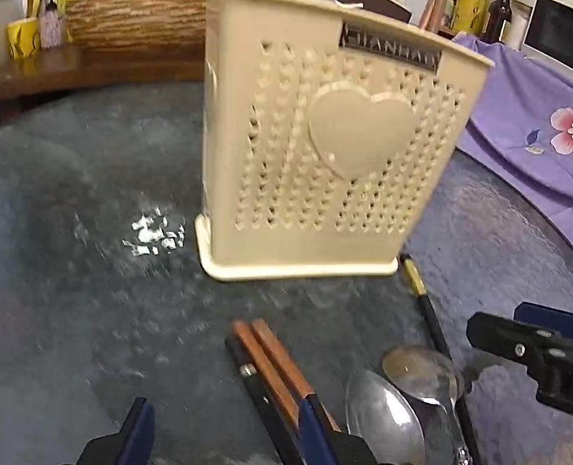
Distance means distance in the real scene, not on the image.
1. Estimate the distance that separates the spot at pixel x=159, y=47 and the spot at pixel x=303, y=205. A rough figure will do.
~64 centimetres
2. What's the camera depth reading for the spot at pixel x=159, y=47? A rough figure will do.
~66 centimetres
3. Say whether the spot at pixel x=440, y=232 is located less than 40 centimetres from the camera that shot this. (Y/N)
Y
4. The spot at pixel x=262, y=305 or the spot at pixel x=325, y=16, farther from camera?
the spot at pixel x=262, y=305
